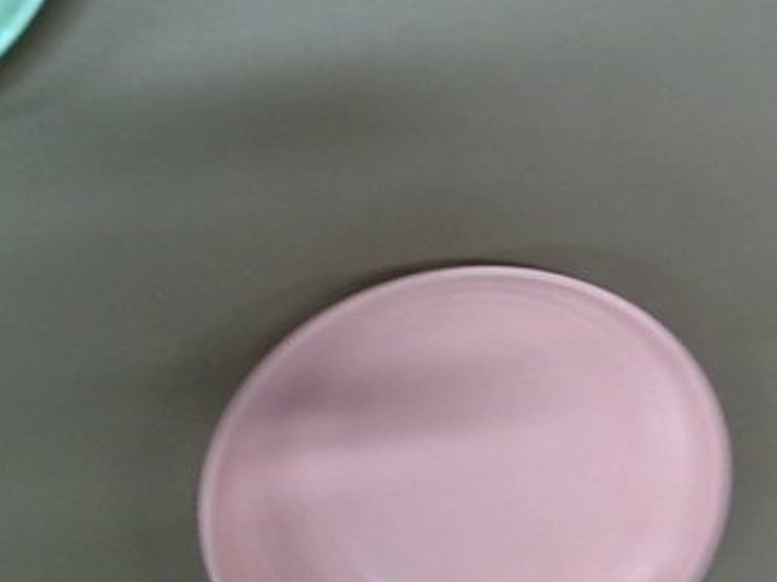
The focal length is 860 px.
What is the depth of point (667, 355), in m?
0.315
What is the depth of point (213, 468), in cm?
29.7
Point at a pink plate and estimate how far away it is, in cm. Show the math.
Position in the image: (463, 487)
Edges: (202, 494), (727, 494)
Size in the image = 727 - 202 = 525 px
Real size: about 20.0 cm
Depth = focal length * real size / size in the image = 860 * 20.0 / 525 = 32.8 cm
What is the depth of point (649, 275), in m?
0.325
